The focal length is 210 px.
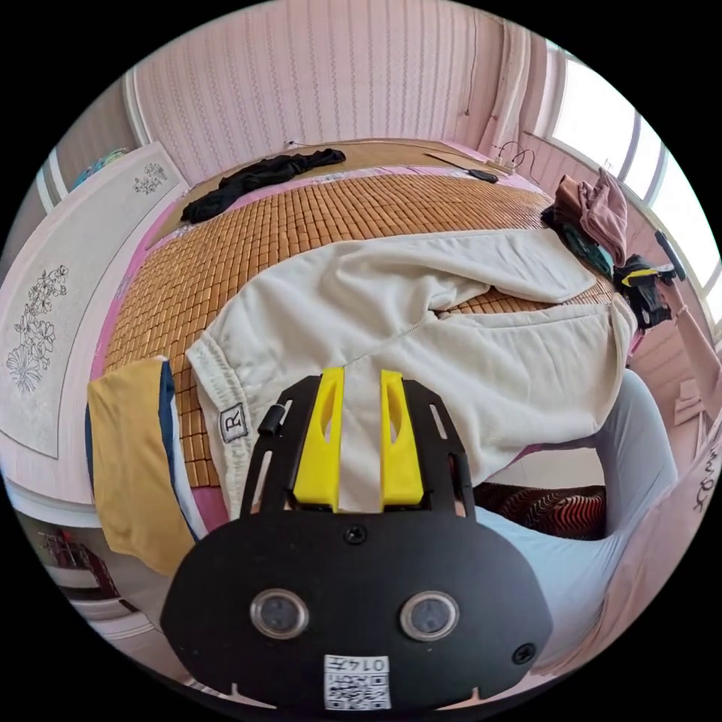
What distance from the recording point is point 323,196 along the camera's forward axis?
0.65m

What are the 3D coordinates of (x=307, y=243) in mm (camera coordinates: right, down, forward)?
(-150, -340, 508)

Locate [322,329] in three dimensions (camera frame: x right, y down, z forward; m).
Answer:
(-0.067, -0.063, 0.342)

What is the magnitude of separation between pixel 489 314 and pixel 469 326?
0.228 ft

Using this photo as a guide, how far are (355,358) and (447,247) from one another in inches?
16.50

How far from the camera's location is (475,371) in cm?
30.5

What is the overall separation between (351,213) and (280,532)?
0.76 m

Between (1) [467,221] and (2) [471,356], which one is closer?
(2) [471,356]

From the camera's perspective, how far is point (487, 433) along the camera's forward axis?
27.4 cm

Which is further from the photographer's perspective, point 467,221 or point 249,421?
point 467,221

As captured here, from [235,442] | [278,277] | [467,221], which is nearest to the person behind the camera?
[235,442]

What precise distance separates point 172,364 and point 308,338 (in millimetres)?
362

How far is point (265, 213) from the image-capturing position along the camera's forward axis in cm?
61.8

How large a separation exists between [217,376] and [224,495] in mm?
206

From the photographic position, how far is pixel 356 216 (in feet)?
1.86

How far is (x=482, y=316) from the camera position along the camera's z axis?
14.37 inches

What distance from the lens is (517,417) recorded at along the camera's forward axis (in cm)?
28.9

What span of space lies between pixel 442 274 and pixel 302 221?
1.577 feet

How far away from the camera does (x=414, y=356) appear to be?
1.005 ft

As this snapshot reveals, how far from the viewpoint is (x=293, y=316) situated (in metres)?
0.36

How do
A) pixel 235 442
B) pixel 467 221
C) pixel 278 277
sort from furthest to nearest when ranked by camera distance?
pixel 467 221
pixel 278 277
pixel 235 442

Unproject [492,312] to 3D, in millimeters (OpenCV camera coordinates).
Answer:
(284, -121, 403)
